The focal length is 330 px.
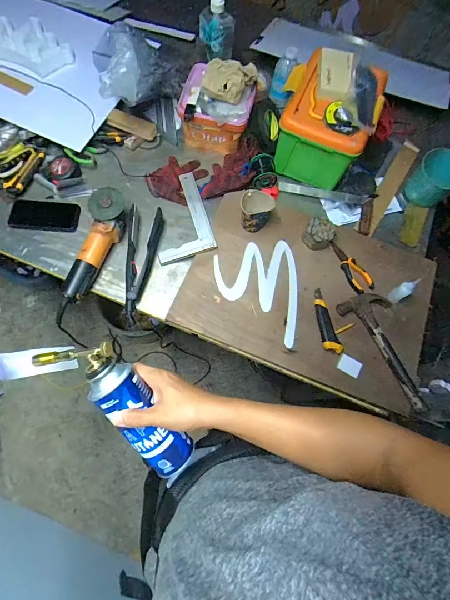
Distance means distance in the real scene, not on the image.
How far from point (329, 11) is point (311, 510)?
2.142m

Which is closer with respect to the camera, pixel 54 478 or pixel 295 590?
pixel 295 590

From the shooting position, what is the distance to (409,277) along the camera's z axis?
2.887 feet

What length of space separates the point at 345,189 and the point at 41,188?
0.835m

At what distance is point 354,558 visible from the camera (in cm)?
24.4

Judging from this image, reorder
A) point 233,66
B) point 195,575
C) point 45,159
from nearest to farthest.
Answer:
1. point 195,575
2. point 233,66
3. point 45,159

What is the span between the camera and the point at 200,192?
89.2 centimetres

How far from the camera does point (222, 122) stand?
2.717ft

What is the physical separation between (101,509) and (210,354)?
73.6 cm

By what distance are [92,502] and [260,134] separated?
4.707ft

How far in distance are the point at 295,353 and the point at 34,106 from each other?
3.143ft

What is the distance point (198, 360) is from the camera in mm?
1474

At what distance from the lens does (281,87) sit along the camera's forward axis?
0.865m

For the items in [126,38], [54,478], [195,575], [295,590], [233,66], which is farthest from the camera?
[54,478]

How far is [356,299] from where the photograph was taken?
0.797m

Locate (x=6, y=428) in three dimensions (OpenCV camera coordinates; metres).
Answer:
(-0.881, 0.518, 1.327)

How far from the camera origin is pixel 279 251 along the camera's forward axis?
33.01 inches

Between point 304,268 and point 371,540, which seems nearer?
point 371,540

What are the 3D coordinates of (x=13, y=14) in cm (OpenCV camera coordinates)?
(-62.0, -83.7, 96.1)

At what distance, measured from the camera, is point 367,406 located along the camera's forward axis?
2.466 ft

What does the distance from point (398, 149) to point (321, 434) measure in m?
1.009

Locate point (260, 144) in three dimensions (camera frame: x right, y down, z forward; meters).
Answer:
(0.100, -0.431, 0.912)
